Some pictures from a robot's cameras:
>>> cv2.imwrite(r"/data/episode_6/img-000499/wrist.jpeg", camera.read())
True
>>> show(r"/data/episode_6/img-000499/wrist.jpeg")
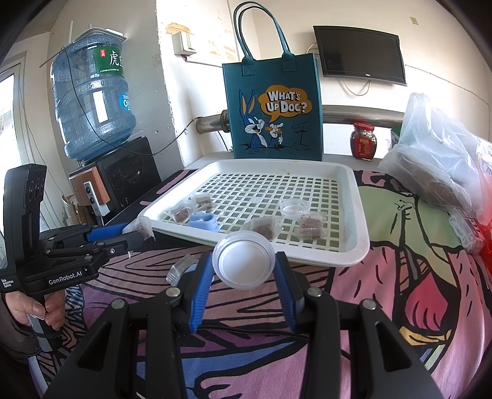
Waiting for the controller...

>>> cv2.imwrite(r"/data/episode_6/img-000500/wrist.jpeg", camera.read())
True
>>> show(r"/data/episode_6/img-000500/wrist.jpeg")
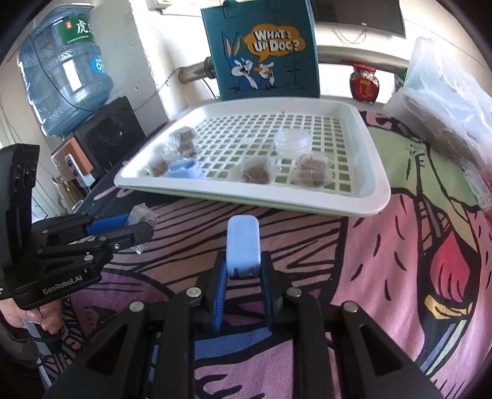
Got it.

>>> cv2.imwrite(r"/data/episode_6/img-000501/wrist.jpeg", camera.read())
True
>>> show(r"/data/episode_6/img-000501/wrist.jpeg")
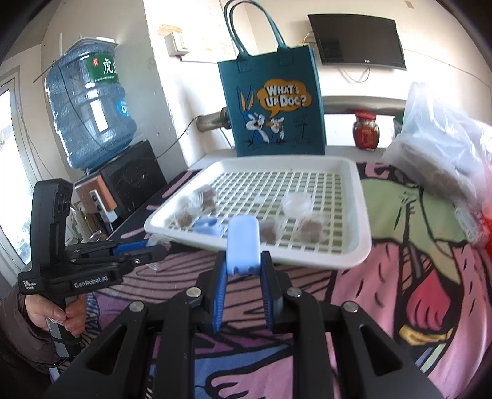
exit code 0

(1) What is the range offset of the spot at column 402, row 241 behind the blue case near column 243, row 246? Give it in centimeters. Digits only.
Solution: 6
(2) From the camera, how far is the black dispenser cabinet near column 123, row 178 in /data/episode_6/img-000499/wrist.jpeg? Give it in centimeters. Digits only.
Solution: 45
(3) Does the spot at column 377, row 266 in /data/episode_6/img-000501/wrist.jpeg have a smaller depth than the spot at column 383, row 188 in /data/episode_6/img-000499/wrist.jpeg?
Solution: Yes.
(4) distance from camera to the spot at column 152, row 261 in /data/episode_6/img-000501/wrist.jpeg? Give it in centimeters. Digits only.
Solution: 19
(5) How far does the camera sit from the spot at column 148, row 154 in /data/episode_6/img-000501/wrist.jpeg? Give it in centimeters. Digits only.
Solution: 54
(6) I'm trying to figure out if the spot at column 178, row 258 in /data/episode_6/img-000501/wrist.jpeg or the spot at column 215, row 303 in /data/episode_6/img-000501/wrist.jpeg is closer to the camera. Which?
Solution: spot at column 215, row 303 in /data/episode_6/img-000501/wrist.jpeg
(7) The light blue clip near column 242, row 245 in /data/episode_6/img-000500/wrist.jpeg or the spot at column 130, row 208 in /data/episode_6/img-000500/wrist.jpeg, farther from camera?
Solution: spot at column 130, row 208 in /data/episode_6/img-000500/wrist.jpeg
